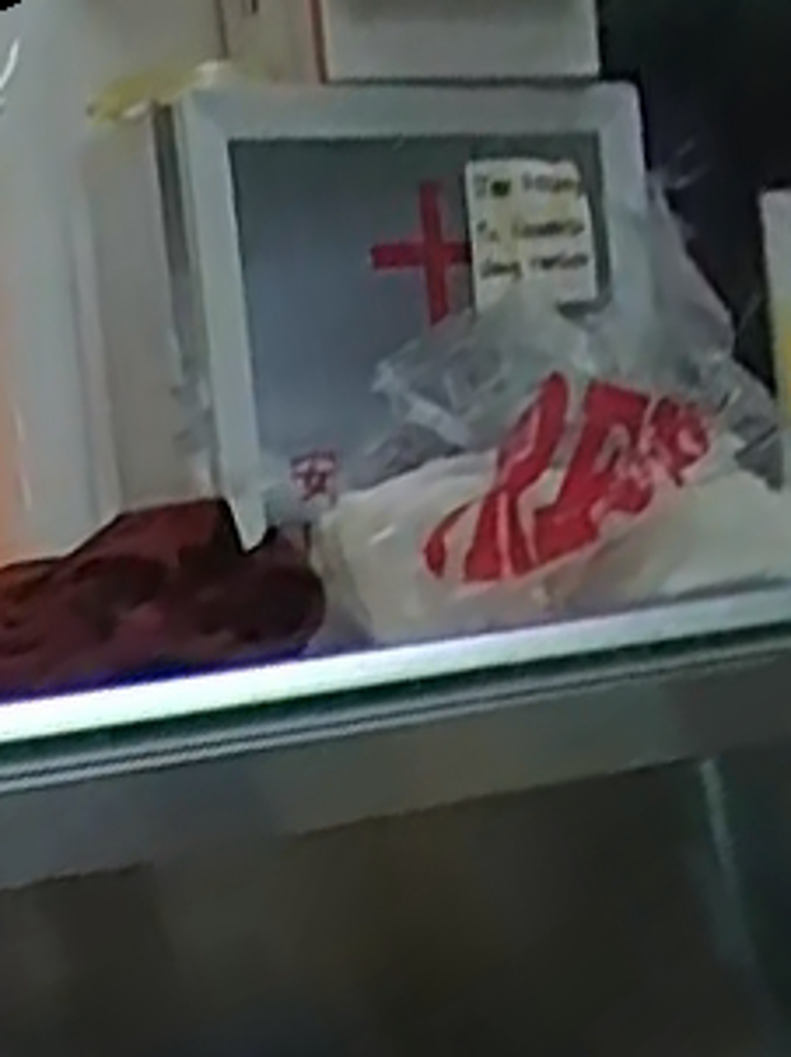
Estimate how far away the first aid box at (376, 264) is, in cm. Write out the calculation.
Endpoints: (183, 292), (645, 289)
Real size ~ 24.7 cm
Size in the image = sqrt((645 - 183)**2 + (292 - 289)**2) = 462 px
Focal length ~ 1970 px
Depth = focal length * real size / size in the image = 1970 * 24.7 / 462 = 105.3 cm
